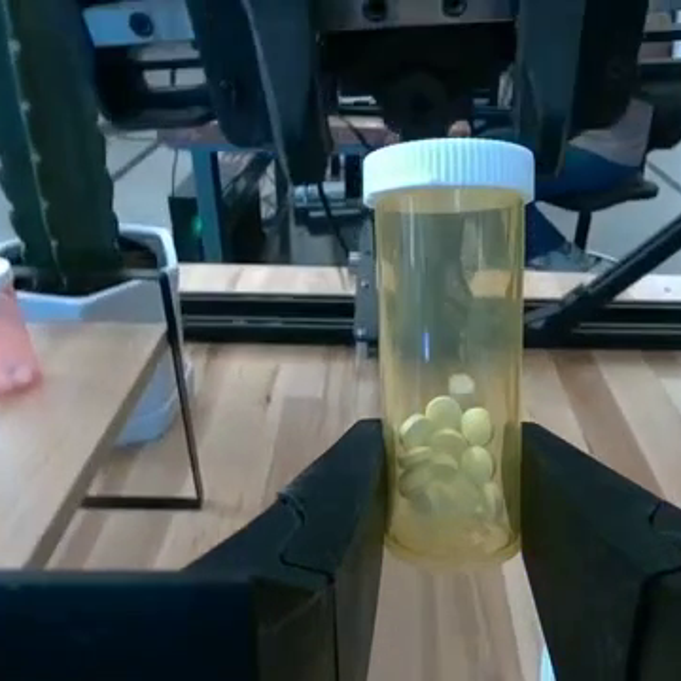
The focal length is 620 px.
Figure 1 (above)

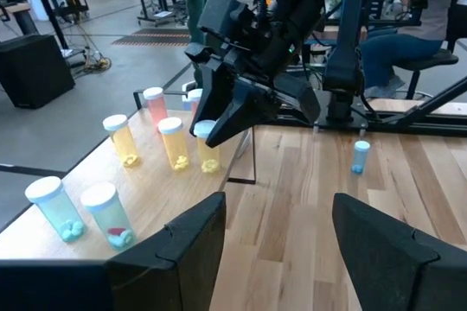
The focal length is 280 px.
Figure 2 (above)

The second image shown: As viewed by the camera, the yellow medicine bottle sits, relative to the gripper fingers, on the left.
